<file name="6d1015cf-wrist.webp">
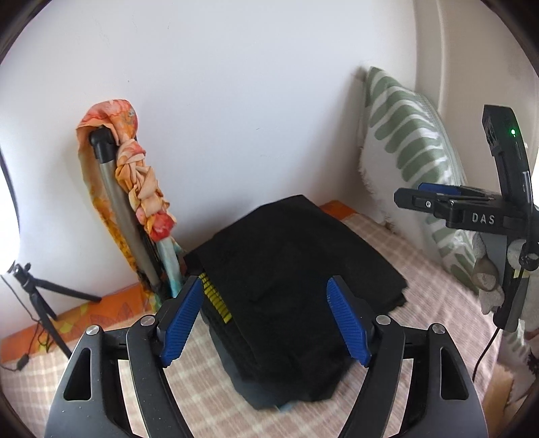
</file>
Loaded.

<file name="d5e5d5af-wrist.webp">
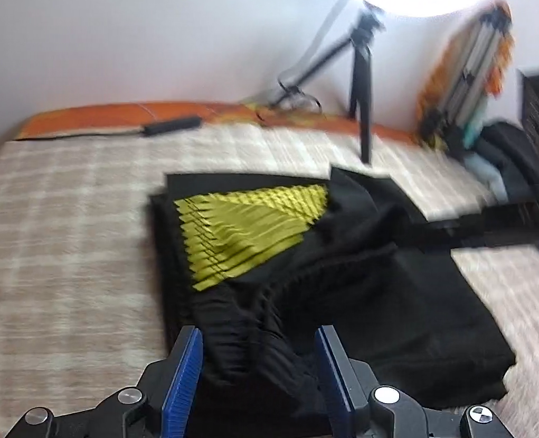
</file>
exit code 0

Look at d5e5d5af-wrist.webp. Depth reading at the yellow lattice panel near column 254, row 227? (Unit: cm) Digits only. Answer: 23.1
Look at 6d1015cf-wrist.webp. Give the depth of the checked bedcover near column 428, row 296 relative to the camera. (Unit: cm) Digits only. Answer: 32.9
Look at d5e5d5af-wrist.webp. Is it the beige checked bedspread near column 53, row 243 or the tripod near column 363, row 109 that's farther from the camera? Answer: tripod
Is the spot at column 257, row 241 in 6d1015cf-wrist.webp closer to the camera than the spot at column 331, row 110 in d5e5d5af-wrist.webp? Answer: yes
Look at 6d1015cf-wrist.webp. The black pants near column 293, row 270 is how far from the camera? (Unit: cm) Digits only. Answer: 26.3
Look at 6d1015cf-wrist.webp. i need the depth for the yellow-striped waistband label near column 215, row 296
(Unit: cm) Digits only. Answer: 23.7
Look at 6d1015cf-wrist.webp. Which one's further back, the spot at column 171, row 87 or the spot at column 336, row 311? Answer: spot at column 171, row 87
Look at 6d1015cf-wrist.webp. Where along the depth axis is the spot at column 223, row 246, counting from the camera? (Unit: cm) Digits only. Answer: 30.2
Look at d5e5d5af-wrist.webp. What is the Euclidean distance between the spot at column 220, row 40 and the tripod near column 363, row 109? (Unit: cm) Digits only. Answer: 21.8
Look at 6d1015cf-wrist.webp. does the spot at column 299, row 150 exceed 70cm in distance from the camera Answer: no
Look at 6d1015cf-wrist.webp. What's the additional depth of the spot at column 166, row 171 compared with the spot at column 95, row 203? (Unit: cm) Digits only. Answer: 8.3
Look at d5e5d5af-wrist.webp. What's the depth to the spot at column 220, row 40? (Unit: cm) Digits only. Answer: 40.7
